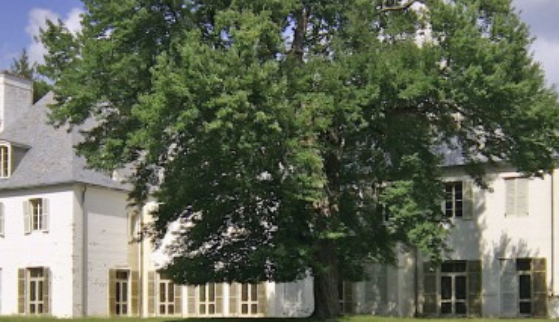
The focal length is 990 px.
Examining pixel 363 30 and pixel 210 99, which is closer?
pixel 210 99

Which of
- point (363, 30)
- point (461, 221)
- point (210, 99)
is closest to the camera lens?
point (210, 99)

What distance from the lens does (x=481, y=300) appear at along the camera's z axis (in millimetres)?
34702

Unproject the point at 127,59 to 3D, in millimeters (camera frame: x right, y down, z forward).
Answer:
(-3803, -2558, 25515)

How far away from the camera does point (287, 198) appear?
26.5 m

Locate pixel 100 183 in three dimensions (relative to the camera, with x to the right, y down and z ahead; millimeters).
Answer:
(-6833, 864, 39056)

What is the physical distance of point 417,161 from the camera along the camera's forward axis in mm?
27176

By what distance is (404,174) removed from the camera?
2747 centimetres

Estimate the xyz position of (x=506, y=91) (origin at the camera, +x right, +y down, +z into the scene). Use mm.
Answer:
(5803, -1778, 24919)

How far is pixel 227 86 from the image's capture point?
23.1 metres

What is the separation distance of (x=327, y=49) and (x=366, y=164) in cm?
349

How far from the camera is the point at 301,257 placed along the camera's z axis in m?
26.9

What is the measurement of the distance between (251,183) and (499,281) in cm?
1285

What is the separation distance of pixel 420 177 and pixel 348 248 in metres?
3.10

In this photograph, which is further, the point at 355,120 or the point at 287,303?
the point at 287,303

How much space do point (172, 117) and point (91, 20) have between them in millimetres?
4569

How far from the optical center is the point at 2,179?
40769 millimetres

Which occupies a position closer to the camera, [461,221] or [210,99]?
[210,99]

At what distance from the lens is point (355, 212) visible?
93.5ft

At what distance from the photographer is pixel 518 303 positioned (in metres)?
34.3

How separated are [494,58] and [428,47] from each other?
5.97ft

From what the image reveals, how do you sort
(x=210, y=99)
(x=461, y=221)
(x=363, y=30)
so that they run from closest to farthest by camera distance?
(x=210, y=99) → (x=363, y=30) → (x=461, y=221)

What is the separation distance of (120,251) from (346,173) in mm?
14691
